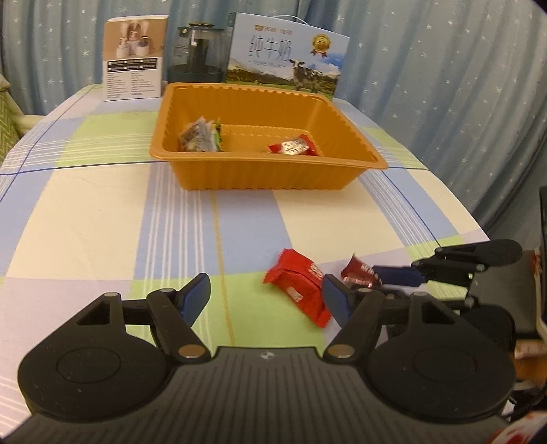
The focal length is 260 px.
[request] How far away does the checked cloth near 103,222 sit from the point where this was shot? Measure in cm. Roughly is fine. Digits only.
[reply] 22
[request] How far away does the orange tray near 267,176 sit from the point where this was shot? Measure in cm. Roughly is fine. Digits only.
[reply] 28
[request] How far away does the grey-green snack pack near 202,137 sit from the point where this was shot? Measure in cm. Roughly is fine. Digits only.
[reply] 28
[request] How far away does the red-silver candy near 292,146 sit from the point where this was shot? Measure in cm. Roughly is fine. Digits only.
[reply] 34
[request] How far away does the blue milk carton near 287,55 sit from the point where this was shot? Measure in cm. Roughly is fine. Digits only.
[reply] 49
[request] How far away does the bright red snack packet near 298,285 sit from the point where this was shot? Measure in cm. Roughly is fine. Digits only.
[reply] 20
